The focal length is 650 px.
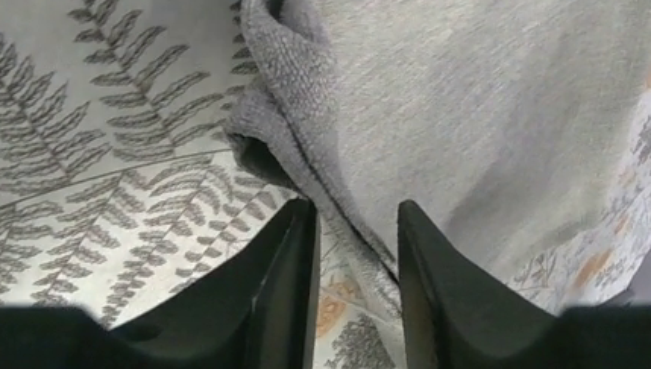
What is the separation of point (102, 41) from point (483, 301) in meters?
0.087

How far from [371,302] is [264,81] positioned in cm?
13.9

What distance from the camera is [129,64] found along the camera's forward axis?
0.438 feet

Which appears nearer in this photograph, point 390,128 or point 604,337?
point 604,337

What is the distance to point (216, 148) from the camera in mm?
164

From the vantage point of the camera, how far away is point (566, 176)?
340 mm

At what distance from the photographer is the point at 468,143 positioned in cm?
24.0

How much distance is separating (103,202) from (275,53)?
0.165 ft

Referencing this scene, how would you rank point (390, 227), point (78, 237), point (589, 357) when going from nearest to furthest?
point (589, 357) → point (78, 237) → point (390, 227)

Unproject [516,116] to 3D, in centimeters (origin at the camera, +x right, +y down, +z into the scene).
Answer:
(7.7, -2.8, 25.9)

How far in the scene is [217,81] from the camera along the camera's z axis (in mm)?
152

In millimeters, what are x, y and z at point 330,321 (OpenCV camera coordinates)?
(2, 52, 255)

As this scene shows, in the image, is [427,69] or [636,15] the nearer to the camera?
[427,69]

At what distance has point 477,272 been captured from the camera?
9.7cm

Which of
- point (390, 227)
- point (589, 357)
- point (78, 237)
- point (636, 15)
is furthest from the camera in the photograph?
point (636, 15)

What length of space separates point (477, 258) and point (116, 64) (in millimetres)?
233

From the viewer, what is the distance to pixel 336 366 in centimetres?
28.2

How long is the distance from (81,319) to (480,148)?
0.743ft

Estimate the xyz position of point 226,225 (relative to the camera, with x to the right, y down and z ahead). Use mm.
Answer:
(-27, 11, 183)

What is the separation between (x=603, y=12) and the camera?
26.3 centimetres

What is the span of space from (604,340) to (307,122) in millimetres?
128

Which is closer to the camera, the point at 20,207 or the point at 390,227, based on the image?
the point at 20,207

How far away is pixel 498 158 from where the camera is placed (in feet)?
0.882
